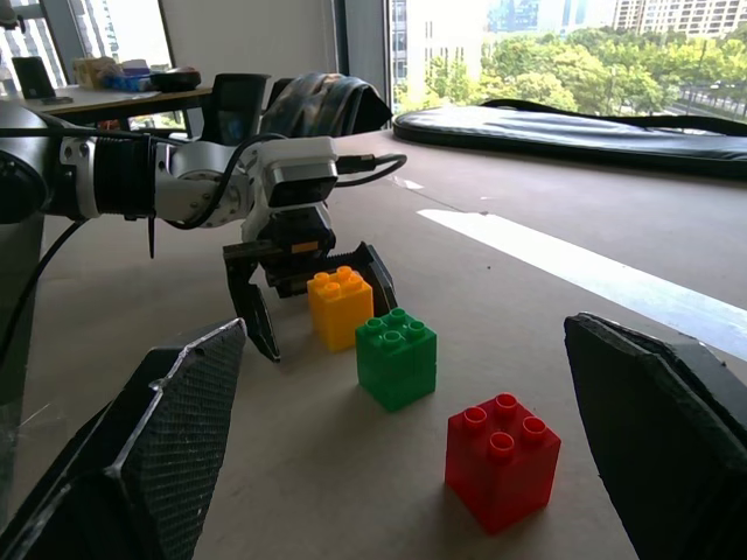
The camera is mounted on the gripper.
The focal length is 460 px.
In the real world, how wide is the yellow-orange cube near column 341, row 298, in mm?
39 millimetres
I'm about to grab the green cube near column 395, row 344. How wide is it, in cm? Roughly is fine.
Looks like 4 centimetres.
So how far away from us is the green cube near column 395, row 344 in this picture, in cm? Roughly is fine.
23 centimetres from the camera.
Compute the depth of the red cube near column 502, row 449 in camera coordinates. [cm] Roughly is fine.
16 centimetres, roughly.
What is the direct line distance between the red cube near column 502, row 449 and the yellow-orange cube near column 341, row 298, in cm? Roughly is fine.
14 centimetres or so.
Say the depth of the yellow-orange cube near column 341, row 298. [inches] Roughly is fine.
It's about 11 inches away.
